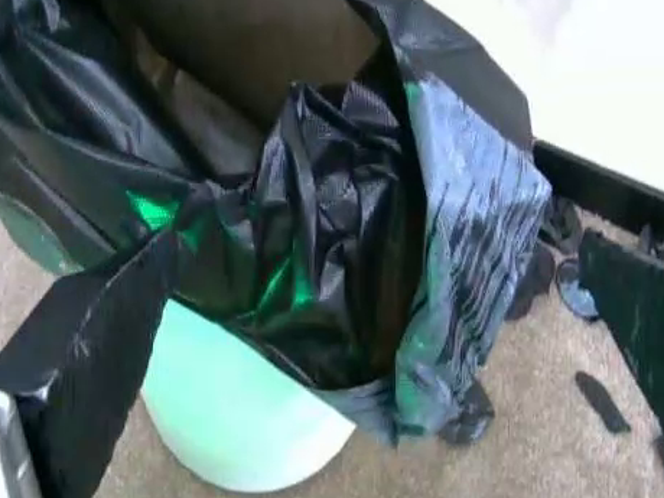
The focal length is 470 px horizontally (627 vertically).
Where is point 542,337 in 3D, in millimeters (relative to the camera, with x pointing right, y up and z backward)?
(217, -68, -488)

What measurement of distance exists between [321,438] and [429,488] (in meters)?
0.114

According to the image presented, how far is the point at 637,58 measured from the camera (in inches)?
18.88

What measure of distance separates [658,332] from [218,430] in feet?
0.903

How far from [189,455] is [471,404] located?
0.828 ft

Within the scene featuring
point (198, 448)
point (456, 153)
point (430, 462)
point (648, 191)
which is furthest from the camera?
point (648, 191)

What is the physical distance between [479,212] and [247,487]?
0.945 ft

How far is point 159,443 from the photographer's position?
39.1 centimetres

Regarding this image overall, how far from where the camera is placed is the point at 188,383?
0.288 m

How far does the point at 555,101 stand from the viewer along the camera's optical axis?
1.752ft

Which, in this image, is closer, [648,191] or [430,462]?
[430,462]

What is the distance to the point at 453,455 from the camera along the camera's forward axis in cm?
41.8

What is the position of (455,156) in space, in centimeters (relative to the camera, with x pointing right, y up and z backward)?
(3.8, 2.1, -14.4)

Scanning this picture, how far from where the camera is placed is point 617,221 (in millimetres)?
577

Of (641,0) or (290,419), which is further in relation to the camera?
(641,0)

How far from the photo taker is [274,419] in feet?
0.999

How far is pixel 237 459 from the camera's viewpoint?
340mm

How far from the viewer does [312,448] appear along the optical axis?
13.93 inches

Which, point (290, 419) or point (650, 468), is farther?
point (650, 468)

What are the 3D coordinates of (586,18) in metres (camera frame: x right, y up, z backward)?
(0.262, 0.178, -0.478)

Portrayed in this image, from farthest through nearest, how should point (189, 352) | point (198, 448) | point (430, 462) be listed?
1. point (430, 462)
2. point (198, 448)
3. point (189, 352)

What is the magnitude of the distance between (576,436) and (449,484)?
131 millimetres

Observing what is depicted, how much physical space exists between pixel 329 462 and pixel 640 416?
0.302 metres
